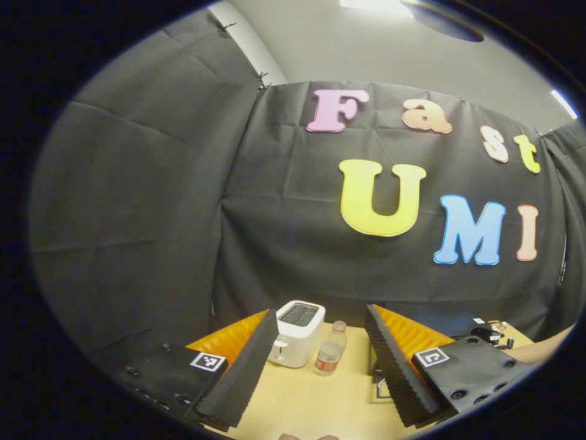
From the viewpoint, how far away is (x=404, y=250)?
2.103 ft

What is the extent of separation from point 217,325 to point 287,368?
0.56 m

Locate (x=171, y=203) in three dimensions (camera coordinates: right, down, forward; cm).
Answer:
(-41.7, -6.4, 57.4)

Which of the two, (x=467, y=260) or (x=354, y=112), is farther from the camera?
(x=354, y=112)

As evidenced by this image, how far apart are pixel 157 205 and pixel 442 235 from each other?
102.9 centimetres

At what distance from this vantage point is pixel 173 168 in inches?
22.42

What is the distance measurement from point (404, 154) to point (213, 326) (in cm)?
128.1

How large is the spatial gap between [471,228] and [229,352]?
0.89 m

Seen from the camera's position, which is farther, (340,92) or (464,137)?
(340,92)

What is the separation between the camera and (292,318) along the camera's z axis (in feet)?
1.58

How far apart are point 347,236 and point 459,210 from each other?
0.49 meters

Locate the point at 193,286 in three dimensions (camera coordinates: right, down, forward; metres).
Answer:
(-0.392, 0.284, 0.648)

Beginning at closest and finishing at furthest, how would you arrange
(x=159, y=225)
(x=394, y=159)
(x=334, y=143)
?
1. (x=159, y=225)
2. (x=394, y=159)
3. (x=334, y=143)

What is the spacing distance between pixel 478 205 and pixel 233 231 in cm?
107.6

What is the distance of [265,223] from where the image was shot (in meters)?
0.80

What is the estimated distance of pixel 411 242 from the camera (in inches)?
24.99

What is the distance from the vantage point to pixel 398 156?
0.70 meters

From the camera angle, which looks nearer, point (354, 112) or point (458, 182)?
point (458, 182)

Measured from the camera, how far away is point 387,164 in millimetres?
711

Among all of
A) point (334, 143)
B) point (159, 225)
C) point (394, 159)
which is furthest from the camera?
point (334, 143)

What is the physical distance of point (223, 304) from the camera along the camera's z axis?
0.83 meters

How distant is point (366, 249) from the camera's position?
2.254 ft

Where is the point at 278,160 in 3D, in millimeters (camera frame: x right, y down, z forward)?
(-70, -306, 848)
